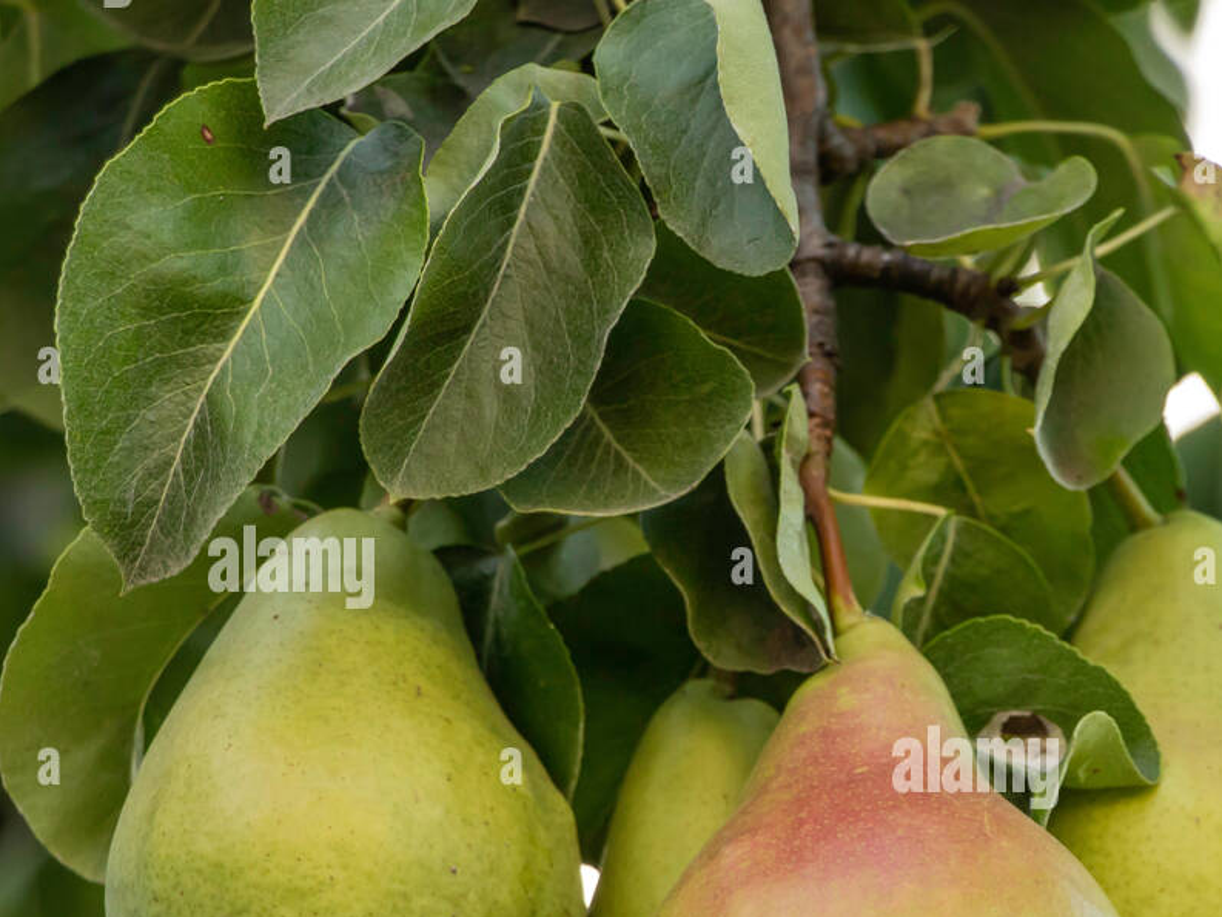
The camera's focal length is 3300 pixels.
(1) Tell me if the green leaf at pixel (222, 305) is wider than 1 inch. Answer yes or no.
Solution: yes
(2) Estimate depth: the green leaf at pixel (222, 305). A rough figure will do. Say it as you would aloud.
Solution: nineteen inches
